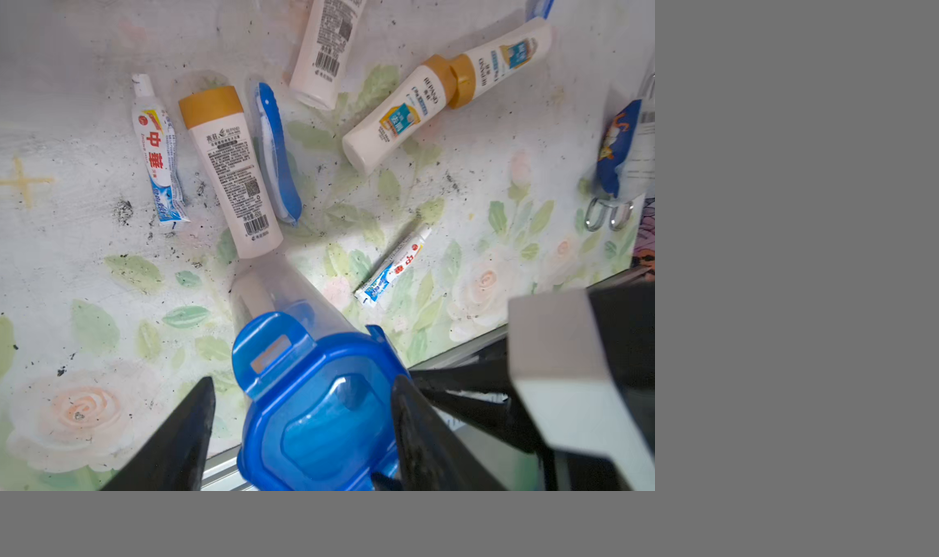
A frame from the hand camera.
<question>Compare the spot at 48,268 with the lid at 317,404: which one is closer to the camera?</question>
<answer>the lid at 317,404</answer>
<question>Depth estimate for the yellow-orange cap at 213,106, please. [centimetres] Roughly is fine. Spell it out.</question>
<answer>eighteen centimetres</answer>
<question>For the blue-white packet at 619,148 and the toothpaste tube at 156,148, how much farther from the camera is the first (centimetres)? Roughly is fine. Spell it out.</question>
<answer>twenty-two centimetres</answer>
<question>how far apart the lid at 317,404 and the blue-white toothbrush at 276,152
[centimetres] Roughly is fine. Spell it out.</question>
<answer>seventeen centimetres</answer>
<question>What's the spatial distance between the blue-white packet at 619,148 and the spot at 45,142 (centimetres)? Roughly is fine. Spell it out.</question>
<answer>sixty-two centimetres</answer>
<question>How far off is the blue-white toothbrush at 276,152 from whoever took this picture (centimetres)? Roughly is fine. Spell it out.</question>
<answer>twenty-two centimetres</answer>
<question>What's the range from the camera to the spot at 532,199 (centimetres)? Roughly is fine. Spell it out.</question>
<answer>thirty-eight centimetres</answer>
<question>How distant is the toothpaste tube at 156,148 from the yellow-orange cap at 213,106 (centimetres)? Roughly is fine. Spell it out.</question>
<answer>five centimetres</answer>
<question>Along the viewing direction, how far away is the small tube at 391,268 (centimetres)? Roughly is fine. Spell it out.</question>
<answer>thirty centimetres</answer>
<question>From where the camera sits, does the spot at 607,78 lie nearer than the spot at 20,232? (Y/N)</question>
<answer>N</answer>
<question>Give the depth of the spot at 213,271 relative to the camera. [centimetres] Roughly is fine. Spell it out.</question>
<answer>twenty-three centimetres</answer>
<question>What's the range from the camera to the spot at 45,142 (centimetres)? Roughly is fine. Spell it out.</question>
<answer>seventeen centimetres</answer>
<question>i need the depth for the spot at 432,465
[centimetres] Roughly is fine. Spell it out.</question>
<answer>seven centimetres</answer>
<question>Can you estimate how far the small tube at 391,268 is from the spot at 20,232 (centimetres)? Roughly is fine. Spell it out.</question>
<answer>thirty centimetres</answer>
